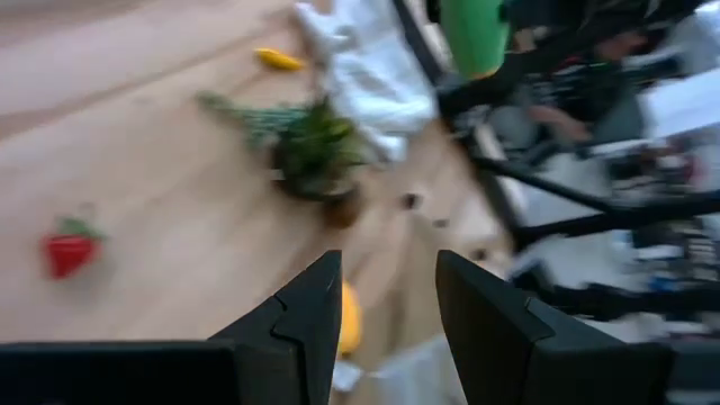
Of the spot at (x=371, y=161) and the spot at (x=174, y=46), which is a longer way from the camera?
spot at (x=371, y=161)
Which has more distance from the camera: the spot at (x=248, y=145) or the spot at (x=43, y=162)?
spot at (x=248, y=145)
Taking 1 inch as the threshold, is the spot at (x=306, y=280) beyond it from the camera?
yes
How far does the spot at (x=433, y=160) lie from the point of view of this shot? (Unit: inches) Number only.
27.8
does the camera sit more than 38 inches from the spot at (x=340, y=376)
no
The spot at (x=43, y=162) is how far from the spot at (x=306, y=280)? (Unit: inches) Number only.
11.7
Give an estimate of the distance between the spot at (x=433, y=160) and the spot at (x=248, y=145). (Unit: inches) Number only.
15.8
